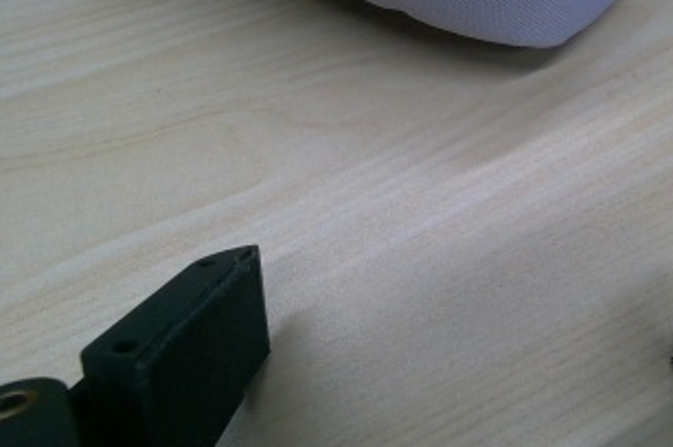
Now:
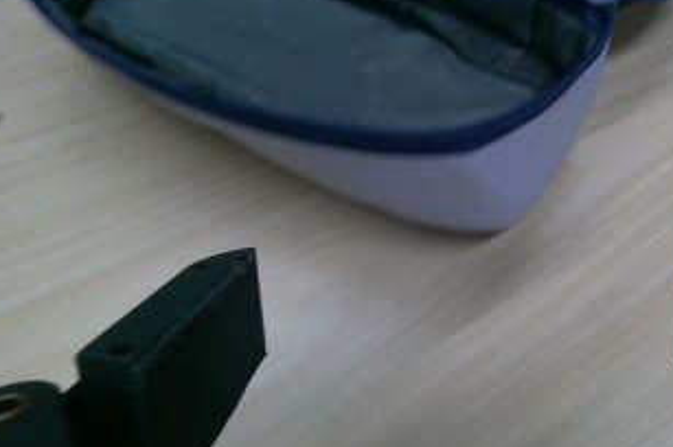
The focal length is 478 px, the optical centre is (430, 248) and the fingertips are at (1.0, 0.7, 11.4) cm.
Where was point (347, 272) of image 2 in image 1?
[357, 95]
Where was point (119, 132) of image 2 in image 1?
out of view
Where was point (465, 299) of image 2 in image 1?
[493, 132]
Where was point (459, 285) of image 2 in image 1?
[488, 117]
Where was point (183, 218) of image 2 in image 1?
[173, 32]
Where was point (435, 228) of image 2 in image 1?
[469, 49]
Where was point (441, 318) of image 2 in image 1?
[464, 149]
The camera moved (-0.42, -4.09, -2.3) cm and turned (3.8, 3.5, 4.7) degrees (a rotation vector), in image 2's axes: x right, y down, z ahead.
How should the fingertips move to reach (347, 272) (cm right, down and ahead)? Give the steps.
Same point in image 1: (357, 95)
Lens distortion: small
With the camera's turn undone = (357, 95) rotated by (-3.8, -3.5, -4.7) degrees = (317, 135)
Disparity in y = 135 − 272 = -137 px
Pixels from centre = 135 − 248 = -113 px
Depth = (focal length × move down − pixels from centre × move ahead) / disparity = (478 × (-4.09) − (-113) × (-2.3)) / (-137) = (-1955.02 − 259.9) / (-137) = -2214.92 / (-137) = 16.2 cm
Right of the camera = (x − centre x) × depth / focal length = (347 − 430) × 16.2 / 478 = -2.8 cm
Down from the camera = (y − centre y) × depth / focal length = (272 − 248) × 16.2 / 478 = 0.8 cm
Offset = (right, down, depth) − fingertips = (-2.8, 0.8, 16.2) − (1.0, 0.7, 11.4) = (-3.8, 0.1, 4.8) cm
Between the fingers? no
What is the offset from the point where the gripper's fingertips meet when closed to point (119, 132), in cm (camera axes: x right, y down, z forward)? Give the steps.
Same point in image 1: out of view, so can't triangulate
Estimated depth ≈ 19.1 cm
Right of the camera ≈ -12.6 cm
Down from the camera ≈ -4.7 cm
Offset = (right, down, depth) − fingertips = (-12.6, -4.7, 19.1) − (1.0, 0.7, 11.4) = (-13.6, -5.4, 7.7) cm
Between the fingers? no
